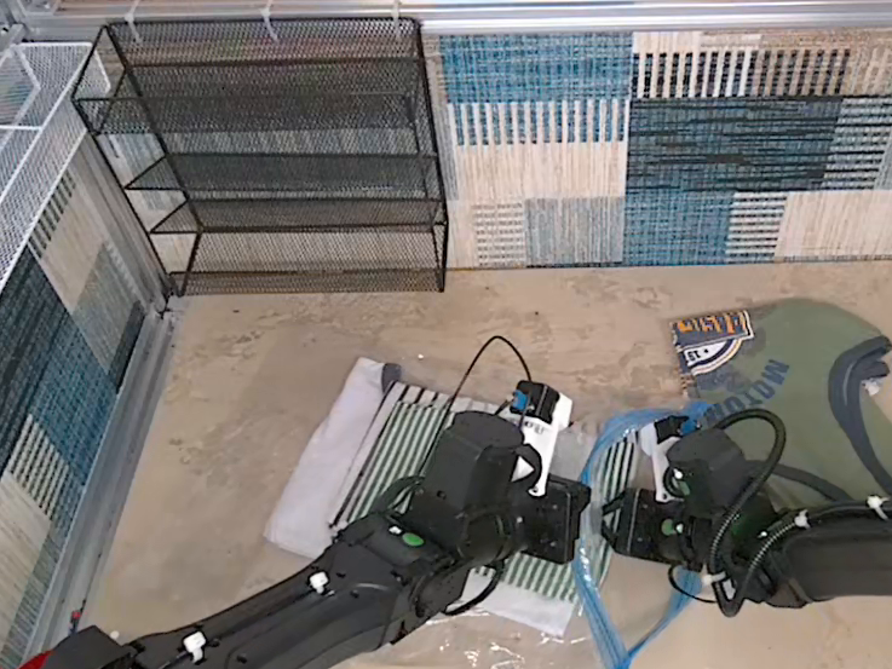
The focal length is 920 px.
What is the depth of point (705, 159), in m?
1.139
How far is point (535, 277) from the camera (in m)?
1.242
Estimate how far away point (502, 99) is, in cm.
107.6
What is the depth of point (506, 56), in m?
1.026
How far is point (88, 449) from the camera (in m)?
1.107
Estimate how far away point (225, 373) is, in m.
1.139
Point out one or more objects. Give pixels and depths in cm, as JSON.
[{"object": "black wire mesh shelf", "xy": [245, 148], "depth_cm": 111.6}]
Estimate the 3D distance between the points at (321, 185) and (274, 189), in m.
0.060
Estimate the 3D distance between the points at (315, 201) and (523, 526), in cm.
61.6
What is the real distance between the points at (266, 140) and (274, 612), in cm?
72.9
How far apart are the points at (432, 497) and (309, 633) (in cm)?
14.8
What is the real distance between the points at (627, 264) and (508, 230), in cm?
17.0
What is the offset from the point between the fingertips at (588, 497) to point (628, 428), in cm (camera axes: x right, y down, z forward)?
4.0, -6.3, 2.9
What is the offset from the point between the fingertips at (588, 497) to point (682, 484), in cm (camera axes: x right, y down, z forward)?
8.0, -2.1, -6.2
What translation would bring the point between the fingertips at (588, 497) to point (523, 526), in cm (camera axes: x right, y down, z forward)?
-5.6, 0.6, -11.9
